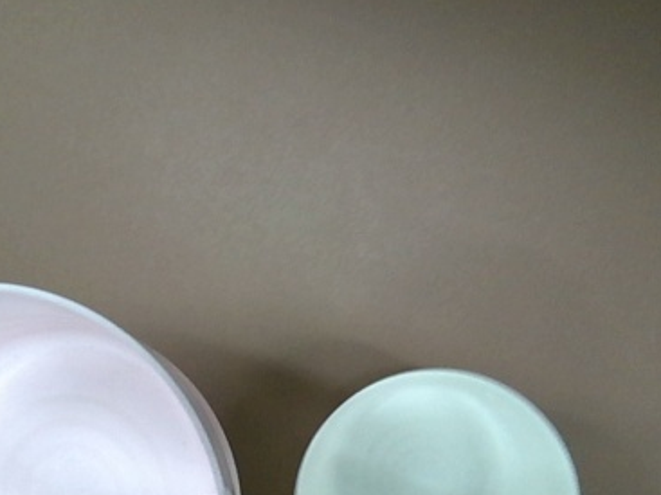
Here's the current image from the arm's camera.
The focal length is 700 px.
What distance is there between the surface at (588, 53) and the surface at (166, 35) (cm)? Reply in plain English.
Answer: ~20.3 centimeters
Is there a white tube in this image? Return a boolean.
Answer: False
how far between the surface at (107, 296) and the surface at (240, 69)
In cm, please. Reply in plain English.
Answer: approx 13.1 centimeters
